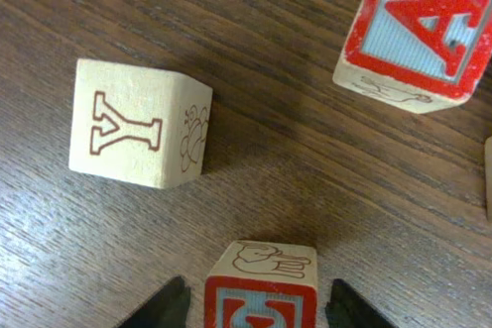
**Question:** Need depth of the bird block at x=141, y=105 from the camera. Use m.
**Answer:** 0.082m

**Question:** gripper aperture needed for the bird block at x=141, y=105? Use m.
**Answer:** 0.038m

